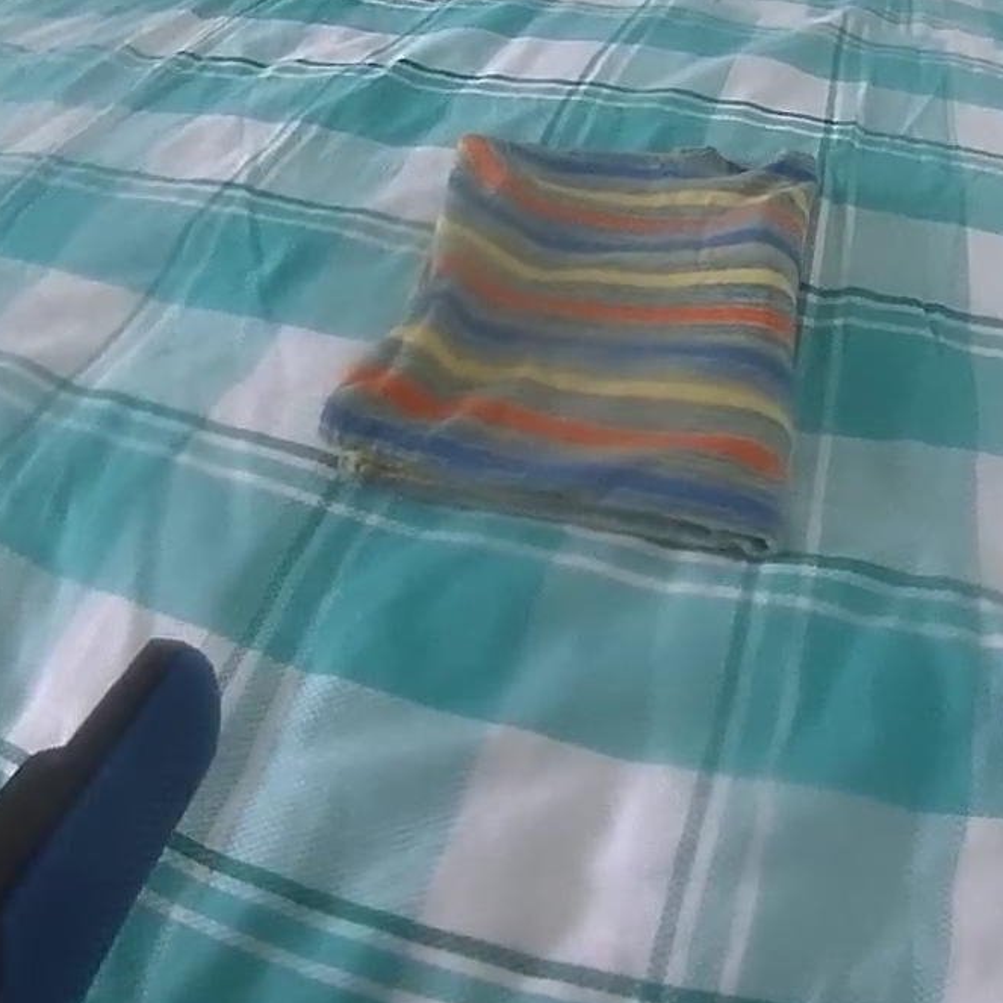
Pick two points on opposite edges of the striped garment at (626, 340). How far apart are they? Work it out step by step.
Actual span ≈ 17.3 cm
Opposite edges: (404, 319), (794, 356)
Span in the image = sqrt((794 - 404)^2 + (356 - 319)^2) = 392 px
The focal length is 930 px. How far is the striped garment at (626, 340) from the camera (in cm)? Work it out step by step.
Depth = focal length * actual span / span in the image = 930 * 17.3 / 392 = 41.0 cm
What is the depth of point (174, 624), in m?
0.32
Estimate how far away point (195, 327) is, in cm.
45.2
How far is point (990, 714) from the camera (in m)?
0.30
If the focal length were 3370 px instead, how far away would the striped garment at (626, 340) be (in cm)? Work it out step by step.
Depth = focal length * actual span / span in the image = 3370 * 17.3 / 392 = 148.7 cm
